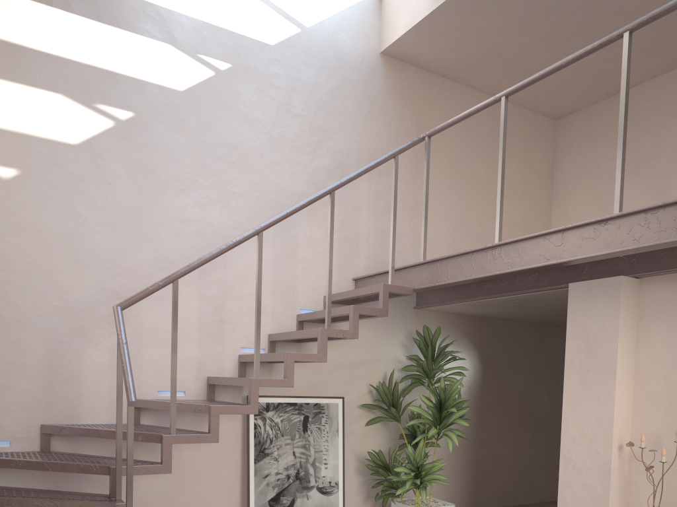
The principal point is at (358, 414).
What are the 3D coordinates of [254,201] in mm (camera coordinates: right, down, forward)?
(-844, -1710, 4833)

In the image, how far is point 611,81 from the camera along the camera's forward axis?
5722mm

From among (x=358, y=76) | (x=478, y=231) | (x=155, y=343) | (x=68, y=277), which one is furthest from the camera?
(x=478, y=231)

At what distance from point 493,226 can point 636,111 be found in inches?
65.8

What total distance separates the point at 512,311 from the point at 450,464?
1.63 metres

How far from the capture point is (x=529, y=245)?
365 cm

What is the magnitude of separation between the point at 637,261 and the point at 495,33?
2.60 meters

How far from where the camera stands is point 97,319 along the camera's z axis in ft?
14.0

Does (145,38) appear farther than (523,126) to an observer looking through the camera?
No

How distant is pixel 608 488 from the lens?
12.4 feet

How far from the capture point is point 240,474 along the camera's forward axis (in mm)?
4919

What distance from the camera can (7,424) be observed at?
4.02 meters

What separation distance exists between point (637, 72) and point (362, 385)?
3859 mm

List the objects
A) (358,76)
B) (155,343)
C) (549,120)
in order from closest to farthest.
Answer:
(155,343) < (358,76) < (549,120)

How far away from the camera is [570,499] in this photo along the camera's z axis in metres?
4.03

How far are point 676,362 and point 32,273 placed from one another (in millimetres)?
4186

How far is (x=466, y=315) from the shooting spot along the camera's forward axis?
19.9 feet

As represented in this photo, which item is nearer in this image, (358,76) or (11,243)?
(11,243)

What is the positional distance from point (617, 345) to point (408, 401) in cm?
236

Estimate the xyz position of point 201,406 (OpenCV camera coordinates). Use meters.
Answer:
(-1.02, -0.05, 3.89)

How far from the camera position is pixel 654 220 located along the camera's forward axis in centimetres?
297

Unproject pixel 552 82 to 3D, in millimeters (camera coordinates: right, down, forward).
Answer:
(1864, -3194, 5772)

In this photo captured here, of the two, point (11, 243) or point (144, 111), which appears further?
point (144, 111)
